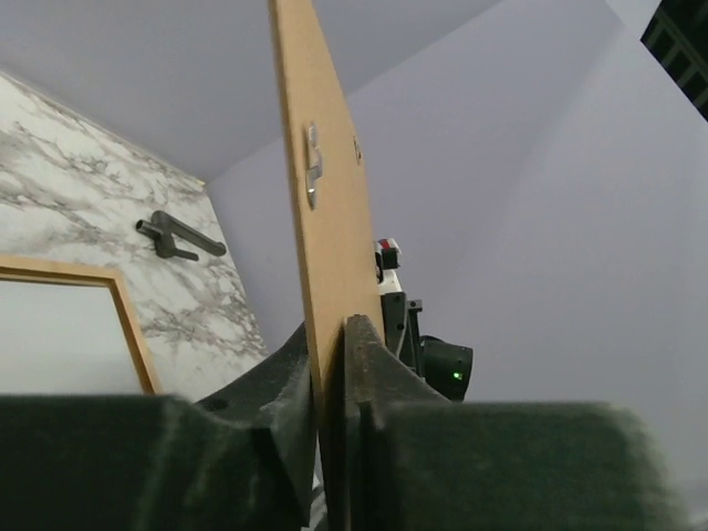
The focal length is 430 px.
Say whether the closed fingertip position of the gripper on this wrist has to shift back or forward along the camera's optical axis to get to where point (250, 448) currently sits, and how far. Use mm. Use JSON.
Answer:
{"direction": "back", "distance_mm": 99}

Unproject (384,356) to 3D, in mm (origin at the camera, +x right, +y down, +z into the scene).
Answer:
(6, 20, 101)

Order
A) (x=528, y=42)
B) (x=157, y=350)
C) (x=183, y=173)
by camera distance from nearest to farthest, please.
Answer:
(x=157, y=350), (x=528, y=42), (x=183, y=173)

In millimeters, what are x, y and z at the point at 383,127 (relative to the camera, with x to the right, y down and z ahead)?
(58, -316, 955)

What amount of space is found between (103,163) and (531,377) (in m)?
0.839

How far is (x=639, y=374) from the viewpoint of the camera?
0.756m

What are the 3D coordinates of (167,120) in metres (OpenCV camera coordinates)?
(-0.362, -0.288, 0.822)

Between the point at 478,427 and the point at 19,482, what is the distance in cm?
3.3

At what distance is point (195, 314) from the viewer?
2.435 feet

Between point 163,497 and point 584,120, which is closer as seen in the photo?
point 163,497

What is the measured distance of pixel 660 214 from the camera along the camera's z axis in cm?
78.0

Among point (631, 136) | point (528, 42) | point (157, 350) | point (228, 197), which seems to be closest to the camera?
point (157, 350)

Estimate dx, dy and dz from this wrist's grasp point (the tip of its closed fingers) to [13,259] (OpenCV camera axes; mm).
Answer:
(-357, -31, 304)

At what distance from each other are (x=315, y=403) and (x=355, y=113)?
0.961 meters

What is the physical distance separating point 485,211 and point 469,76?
29.6 cm

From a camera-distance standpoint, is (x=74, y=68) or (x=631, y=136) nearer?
(x=74, y=68)

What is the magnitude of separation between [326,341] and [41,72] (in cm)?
76.4

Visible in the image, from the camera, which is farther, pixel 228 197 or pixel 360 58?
pixel 228 197

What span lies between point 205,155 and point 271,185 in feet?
0.521

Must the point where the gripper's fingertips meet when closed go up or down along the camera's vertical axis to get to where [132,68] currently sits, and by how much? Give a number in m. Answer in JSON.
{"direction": "up", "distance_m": 0.344}

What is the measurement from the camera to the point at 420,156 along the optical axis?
0.923 metres

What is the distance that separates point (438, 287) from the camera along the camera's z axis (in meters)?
0.874

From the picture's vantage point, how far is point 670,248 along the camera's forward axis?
76.9cm

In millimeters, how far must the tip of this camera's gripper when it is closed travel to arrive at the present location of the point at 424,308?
745

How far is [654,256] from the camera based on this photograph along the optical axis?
774 millimetres

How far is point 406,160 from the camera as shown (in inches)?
36.64

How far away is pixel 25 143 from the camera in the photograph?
573 mm
